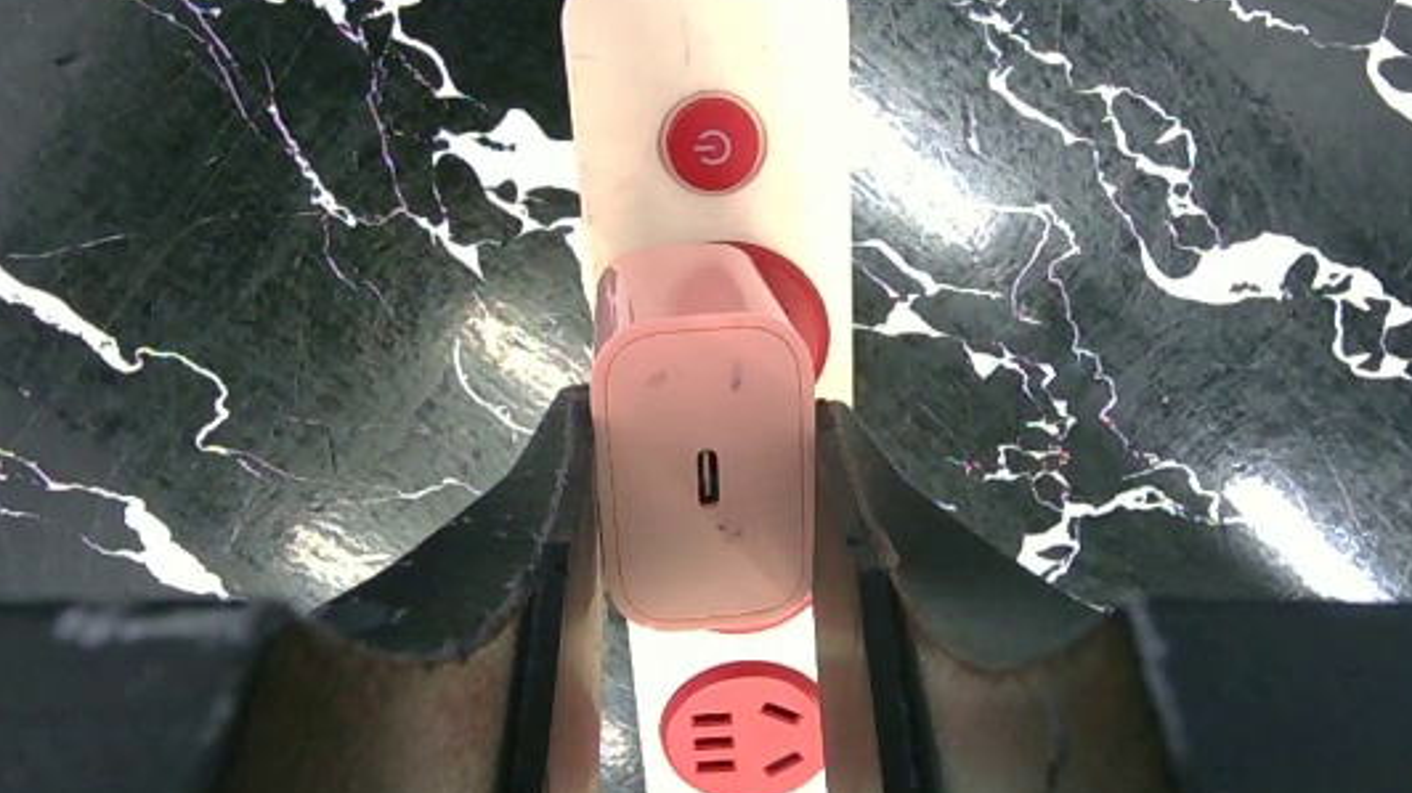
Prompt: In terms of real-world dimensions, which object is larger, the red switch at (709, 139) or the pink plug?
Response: the pink plug

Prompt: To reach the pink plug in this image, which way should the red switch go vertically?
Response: down

